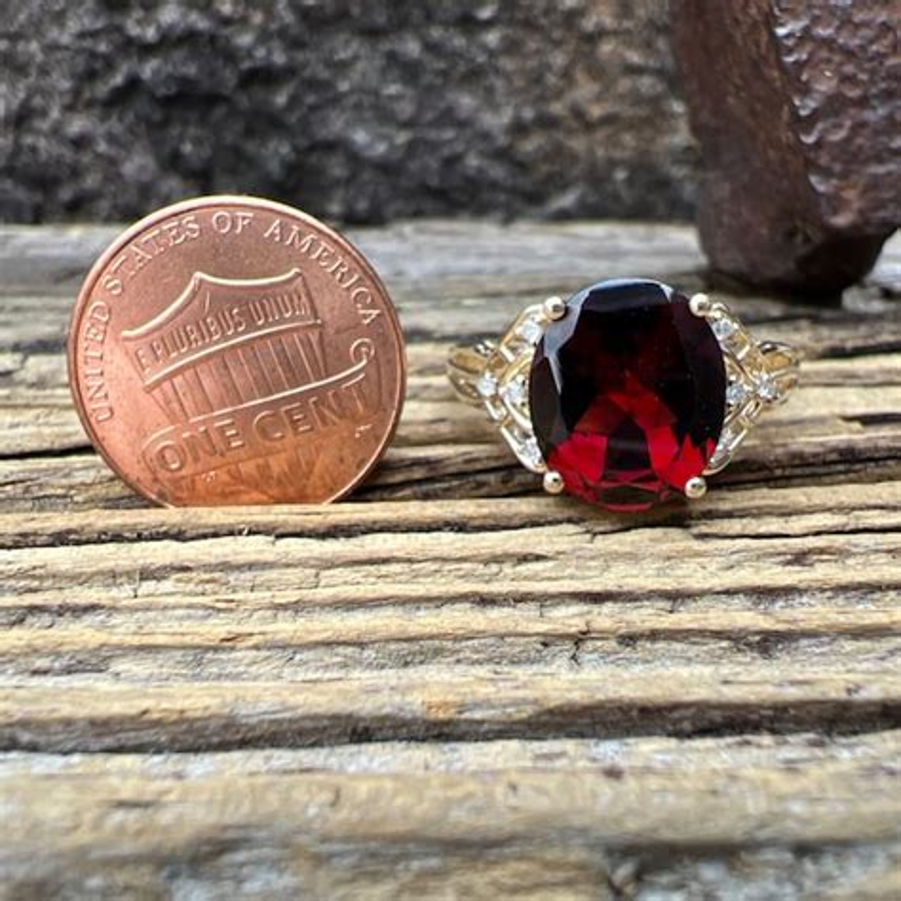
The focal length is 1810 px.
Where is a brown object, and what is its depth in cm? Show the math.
Location: (236, 358)
Opposite edges: (76, 312), (400, 403)
Apparent size = √((400 - 76)² + (403 - 312)²) = 337 px
Physical size ≈ 1.9 cm
Depth = focal length × physical size / apparent size = 1810 × 1.9 / 337 = 10.2 cm
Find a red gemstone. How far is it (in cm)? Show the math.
Location: (628, 394)
Opposite edges: (622, 508), (633, 282)
Apparent size = √((633 - 622)² + (508 - 282)²) = 226 px
Physical size ≈ 1.2 cm
Depth = focal length × physical size / apparent size = 1810 × 1.2 / 226 = 9.6 cm
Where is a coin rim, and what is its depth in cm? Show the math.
Location: (200, 206)
Opposite edges: (75, 305), (405, 354)
Apparent size = √((405 - 75)² + (354 - 305)²) = 334 px
Physical size ≈ 1.9 cm
Depth = focal length × physical size / apparent size = 1810 × 1.9 / 334 = 10.3 cm
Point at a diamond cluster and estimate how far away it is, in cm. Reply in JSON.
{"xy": [747, 381], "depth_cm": 10.3}
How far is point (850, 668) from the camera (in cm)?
8.5
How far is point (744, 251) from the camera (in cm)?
12.8
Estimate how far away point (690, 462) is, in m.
0.100
